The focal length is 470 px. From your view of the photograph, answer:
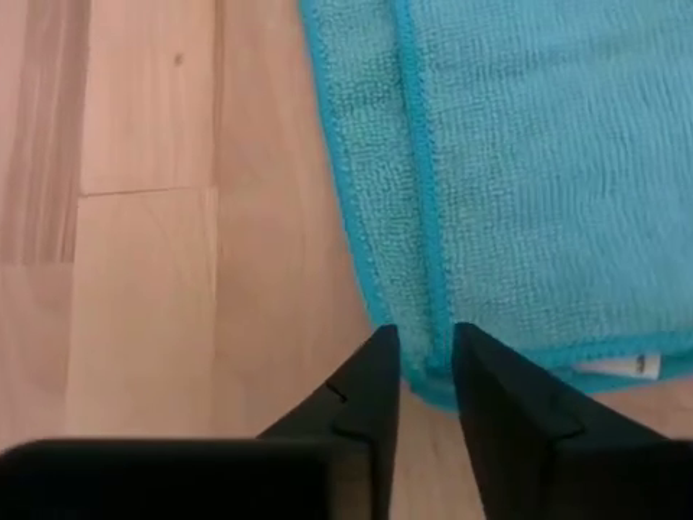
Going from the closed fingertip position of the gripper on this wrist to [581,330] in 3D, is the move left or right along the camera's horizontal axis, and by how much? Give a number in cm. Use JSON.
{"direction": "right", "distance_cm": 4.3}

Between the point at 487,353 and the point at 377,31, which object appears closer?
the point at 487,353

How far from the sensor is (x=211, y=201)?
0.474 ft

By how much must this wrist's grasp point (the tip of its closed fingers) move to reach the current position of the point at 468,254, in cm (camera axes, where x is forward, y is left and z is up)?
(1.8, -1.5, 2.0)

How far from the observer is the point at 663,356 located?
113 millimetres

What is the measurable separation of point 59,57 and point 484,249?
6.01 inches

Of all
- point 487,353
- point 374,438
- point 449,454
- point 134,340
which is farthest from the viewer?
point 134,340

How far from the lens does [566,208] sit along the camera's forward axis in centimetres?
12.3

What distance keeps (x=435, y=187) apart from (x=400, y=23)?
2.04 inches

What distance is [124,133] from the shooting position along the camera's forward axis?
154 mm

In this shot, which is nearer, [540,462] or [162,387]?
[540,462]

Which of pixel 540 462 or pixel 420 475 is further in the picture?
pixel 420 475

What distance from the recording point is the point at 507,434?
7.0 cm

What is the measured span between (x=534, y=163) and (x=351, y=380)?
8.5 centimetres

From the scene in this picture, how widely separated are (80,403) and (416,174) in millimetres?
120

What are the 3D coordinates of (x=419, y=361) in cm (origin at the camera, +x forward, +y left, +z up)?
(12.5, -2.0, -2.7)

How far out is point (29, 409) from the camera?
148mm

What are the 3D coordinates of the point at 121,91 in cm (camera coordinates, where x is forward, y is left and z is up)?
(15.6, 7.2, 5.4)

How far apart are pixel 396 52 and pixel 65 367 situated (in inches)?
5.40

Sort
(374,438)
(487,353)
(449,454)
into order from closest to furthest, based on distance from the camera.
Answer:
(374,438) < (487,353) < (449,454)

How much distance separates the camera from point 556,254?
0.122 meters

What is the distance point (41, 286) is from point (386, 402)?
0.131 m

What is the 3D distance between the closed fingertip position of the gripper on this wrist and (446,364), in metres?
0.020

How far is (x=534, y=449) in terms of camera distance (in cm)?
6.1

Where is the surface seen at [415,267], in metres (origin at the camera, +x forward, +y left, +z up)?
(0.128, -0.019, -0.002)

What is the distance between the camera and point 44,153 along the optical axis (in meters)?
0.159

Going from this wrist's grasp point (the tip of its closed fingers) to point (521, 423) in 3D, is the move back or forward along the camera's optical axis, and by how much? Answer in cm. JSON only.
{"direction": "back", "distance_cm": 4.4}
